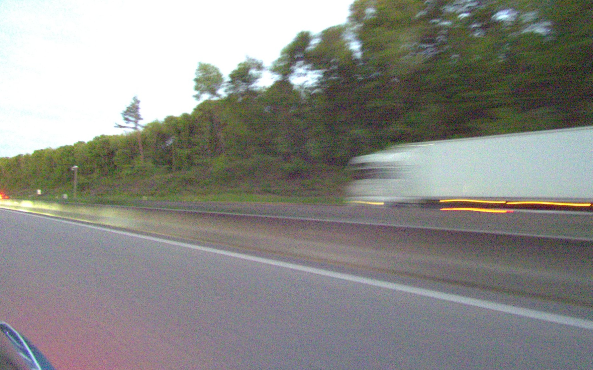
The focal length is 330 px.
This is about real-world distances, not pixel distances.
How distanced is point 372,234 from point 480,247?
69.4 inches

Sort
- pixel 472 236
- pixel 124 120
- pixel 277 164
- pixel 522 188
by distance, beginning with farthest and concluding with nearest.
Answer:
pixel 124 120
pixel 277 164
pixel 522 188
pixel 472 236

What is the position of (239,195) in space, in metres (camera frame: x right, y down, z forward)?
(-7.70, 1.34, 44.40)

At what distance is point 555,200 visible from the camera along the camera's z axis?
13.5 meters

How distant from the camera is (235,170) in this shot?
50.5 metres

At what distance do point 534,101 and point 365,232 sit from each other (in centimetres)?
3326

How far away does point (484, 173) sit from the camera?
15.1 metres

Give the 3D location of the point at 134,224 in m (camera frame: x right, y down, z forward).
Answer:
(-6.14, 1.45, 12.44)

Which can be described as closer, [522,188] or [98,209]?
[522,188]

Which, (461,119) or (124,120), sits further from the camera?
(124,120)

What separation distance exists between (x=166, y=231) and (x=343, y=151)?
29.2 meters

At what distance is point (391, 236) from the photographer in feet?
19.5

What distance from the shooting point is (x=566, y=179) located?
43.6ft

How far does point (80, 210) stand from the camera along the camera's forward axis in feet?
54.7

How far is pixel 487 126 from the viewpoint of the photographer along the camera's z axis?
1140 inches

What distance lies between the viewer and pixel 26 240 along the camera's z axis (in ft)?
32.9

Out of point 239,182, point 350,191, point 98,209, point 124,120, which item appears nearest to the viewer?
point 98,209

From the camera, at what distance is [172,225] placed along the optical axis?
10694mm

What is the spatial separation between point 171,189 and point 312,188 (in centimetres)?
3230

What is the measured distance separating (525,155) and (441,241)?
11628 mm

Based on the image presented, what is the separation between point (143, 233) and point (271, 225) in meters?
6.13

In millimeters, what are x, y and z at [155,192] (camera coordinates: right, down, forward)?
(-26873, 1401, 62532)

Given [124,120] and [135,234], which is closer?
[135,234]
